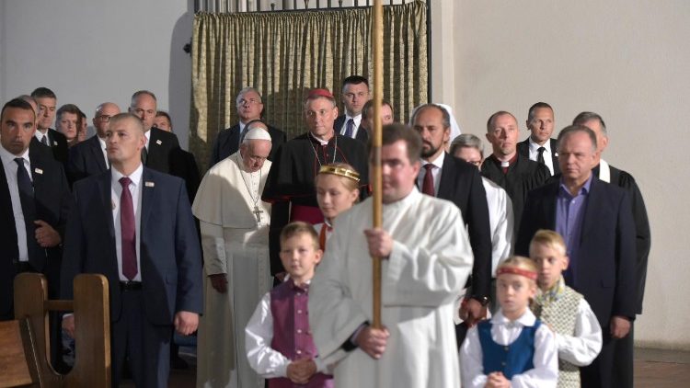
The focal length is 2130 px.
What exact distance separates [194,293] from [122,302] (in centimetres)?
36

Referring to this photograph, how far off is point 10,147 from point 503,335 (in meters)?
4.68

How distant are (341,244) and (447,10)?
11908 millimetres

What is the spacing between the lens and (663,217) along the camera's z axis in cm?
1822

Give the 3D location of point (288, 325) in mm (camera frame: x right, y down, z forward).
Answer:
(-251, 586, 9469)

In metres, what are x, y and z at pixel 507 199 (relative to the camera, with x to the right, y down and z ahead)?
(0.90, 0.03, 11.84)

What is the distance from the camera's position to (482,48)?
19516 millimetres

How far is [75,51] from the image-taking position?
21.6 metres

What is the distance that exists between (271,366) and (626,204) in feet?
7.82

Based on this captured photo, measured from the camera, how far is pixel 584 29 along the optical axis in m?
18.6

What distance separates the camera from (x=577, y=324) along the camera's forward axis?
9.57m

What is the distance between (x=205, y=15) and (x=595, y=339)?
37.5 ft

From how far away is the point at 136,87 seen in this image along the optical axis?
21.3 metres

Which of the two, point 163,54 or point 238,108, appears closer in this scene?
point 238,108

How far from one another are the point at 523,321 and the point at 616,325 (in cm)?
164

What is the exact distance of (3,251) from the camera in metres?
12.1

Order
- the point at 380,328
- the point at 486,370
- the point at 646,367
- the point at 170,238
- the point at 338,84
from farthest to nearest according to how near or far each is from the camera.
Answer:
the point at 338,84 > the point at 646,367 > the point at 170,238 > the point at 486,370 > the point at 380,328

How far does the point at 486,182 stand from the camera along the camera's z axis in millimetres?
11898

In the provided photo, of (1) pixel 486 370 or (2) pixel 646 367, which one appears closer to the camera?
(1) pixel 486 370

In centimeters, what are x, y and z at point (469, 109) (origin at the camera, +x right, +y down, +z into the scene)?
(114, -77, 1958)

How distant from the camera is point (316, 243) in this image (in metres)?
9.61

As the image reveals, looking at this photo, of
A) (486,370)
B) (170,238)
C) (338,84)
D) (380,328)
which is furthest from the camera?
(338,84)

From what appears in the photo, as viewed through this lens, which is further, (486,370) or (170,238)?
(170,238)
